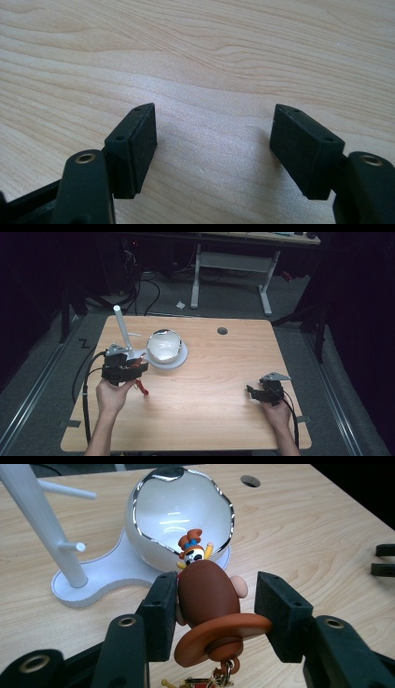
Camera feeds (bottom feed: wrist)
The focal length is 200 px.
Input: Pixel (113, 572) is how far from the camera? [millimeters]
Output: 262
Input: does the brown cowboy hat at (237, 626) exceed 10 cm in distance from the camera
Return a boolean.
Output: False
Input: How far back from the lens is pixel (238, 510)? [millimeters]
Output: 406
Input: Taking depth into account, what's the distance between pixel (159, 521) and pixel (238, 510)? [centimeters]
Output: 18.5
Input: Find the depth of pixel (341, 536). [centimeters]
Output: 41.7
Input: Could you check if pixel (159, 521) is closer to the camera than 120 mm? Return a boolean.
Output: False
